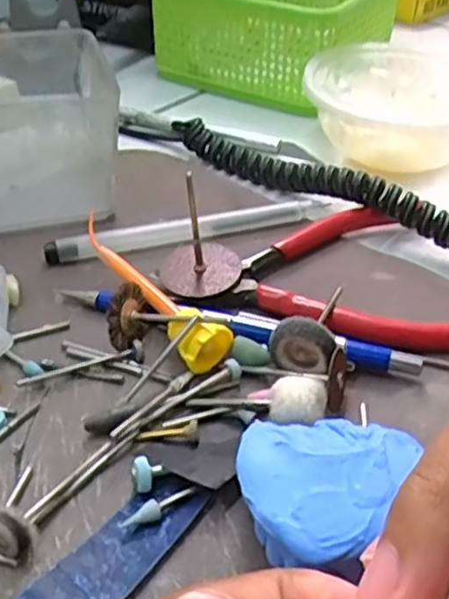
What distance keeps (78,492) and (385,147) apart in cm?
22.2

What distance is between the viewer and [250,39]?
1.297ft

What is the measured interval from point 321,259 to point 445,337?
0.067 m

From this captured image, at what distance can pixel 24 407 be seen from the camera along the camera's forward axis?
0.232 m

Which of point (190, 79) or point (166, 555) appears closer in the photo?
point (166, 555)

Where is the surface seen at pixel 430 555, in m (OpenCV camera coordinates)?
(0.035, 0.043, 0.118)

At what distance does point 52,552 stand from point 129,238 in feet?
0.464

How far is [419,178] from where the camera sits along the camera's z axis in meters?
0.356

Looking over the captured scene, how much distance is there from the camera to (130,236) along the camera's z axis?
29.9 centimetres

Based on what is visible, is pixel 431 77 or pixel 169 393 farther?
pixel 431 77

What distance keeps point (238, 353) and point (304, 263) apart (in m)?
0.066

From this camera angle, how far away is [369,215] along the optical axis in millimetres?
306

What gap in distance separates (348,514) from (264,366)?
2.87 inches

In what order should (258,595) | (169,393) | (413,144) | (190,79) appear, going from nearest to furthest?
(258,595)
(169,393)
(413,144)
(190,79)

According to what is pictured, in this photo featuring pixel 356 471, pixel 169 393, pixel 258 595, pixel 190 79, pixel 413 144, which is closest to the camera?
pixel 258 595

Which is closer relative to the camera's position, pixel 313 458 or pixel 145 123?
pixel 313 458

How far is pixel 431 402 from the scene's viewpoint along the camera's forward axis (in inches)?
9.27

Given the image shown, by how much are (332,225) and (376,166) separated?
0.248 feet

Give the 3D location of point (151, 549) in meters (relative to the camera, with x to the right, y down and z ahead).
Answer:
(-0.020, 0.068, 0.193)

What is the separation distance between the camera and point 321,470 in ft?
0.619

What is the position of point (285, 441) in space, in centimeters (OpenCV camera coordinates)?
(1.8, 4.0, 19.9)

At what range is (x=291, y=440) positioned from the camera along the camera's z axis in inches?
7.88

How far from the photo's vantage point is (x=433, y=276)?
0.281 metres
